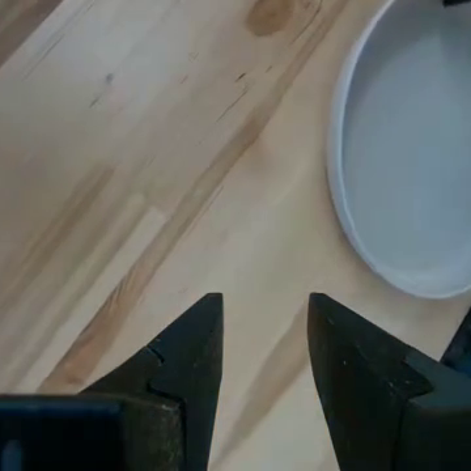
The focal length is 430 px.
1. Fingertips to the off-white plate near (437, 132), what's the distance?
approx. 216 millimeters
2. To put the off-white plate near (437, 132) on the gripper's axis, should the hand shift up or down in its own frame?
up
